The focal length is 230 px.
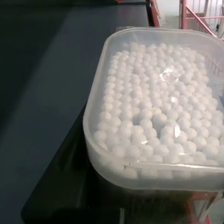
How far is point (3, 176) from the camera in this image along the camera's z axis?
0.540 feet

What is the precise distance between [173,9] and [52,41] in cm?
307.5

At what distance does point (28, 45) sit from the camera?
0.30 m

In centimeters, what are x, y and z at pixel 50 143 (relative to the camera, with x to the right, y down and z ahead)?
(-4.6, 2.5, 18.1)

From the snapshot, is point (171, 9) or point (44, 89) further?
point (171, 9)

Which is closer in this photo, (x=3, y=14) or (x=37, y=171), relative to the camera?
(x=37, y=171)

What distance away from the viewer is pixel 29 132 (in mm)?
191

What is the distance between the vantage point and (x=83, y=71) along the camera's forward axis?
0.831ft

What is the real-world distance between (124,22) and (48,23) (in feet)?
0.38

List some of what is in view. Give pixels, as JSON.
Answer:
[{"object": "tub", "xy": [171, 101]}]

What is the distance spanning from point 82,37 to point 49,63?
0.248 feet

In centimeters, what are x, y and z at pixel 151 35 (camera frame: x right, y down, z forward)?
(2.6, -5.0, 14.6)

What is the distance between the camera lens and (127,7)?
0.41 m

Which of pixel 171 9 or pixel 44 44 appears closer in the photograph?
pixel 44 44

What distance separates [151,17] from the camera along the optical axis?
15.29 inches

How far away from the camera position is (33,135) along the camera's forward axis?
0.19 meters

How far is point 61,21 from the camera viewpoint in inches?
14.13

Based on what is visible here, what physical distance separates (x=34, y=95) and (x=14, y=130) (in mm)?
45
